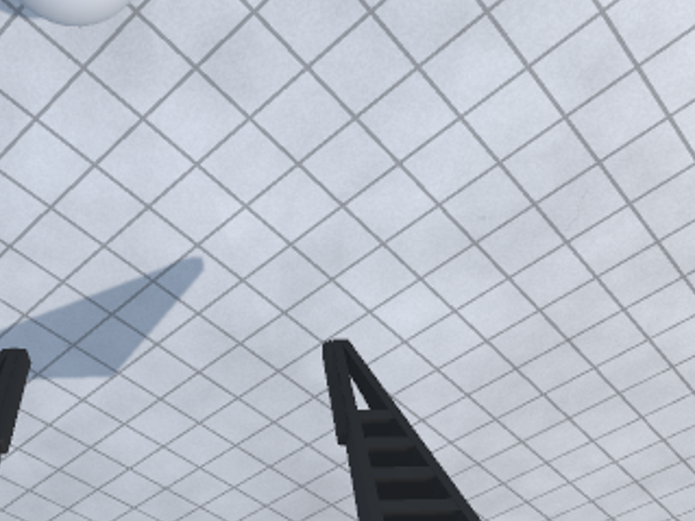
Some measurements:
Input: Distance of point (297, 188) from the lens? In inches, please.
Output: Looks like 6.7 in.
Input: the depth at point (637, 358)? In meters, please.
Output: The camera is 0.235 m from point (637, 358).
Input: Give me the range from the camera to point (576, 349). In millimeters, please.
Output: 228 mm or so.
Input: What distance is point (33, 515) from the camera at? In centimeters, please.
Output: The camera is 24.2 cm from point (33, 515).
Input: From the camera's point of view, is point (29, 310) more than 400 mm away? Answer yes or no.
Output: No
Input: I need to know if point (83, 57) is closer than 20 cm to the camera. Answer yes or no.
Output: Yes
